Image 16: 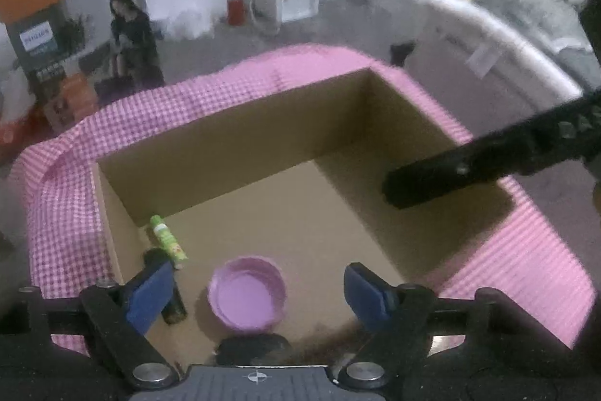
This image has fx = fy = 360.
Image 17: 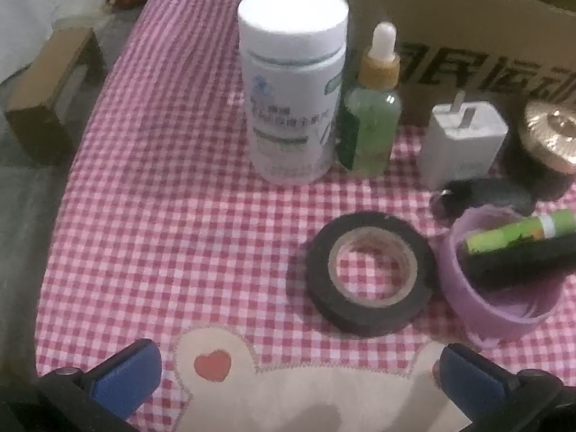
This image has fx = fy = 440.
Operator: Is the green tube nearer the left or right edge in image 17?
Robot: right
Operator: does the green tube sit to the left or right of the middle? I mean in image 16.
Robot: left
